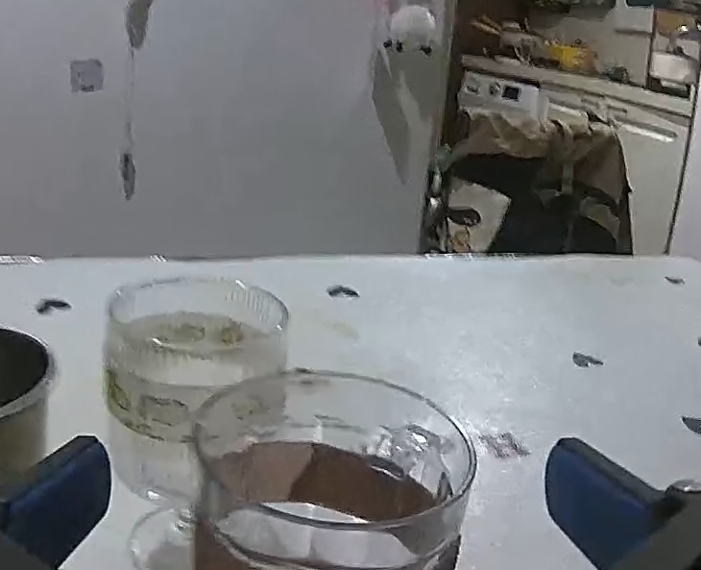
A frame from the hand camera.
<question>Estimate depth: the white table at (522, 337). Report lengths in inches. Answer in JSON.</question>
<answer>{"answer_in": 23.5}</answer>
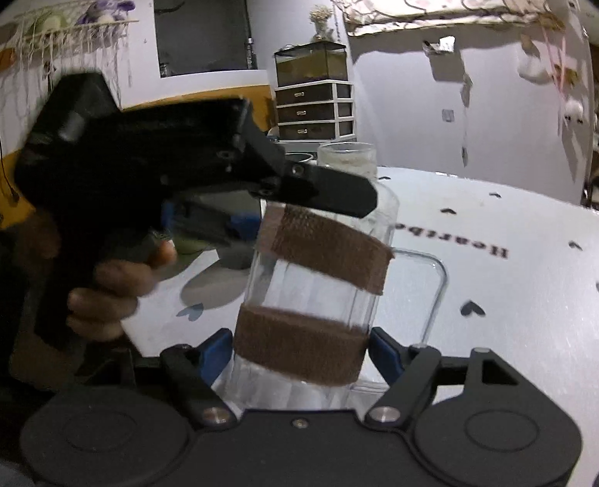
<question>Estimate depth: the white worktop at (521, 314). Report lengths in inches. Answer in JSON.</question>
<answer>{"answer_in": 8.4}</answer>
